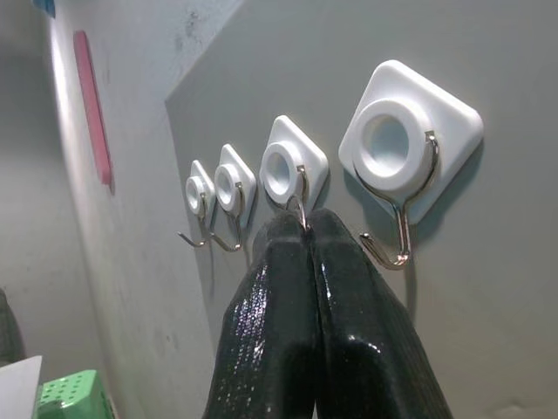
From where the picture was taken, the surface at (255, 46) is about 6.8 in away.
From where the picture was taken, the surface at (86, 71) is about 24.2 in away.
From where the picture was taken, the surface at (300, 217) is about 4.0 in away.
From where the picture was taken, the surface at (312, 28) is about 5.3 in away.
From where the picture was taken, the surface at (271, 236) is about 3.2 in away.
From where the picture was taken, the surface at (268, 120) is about 6.9 in away.
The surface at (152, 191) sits 16.3 in from the camera.
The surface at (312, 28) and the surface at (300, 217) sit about 3.1 in from each other.
